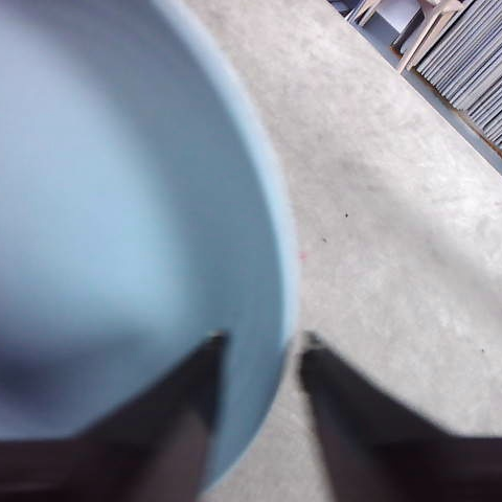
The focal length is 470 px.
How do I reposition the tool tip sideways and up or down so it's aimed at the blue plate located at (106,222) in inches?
Left by 2.3 in, then up by 0.8 in.
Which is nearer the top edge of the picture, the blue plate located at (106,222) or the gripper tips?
The blue plate located at (106,222).
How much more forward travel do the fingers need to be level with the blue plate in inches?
2.4 in.
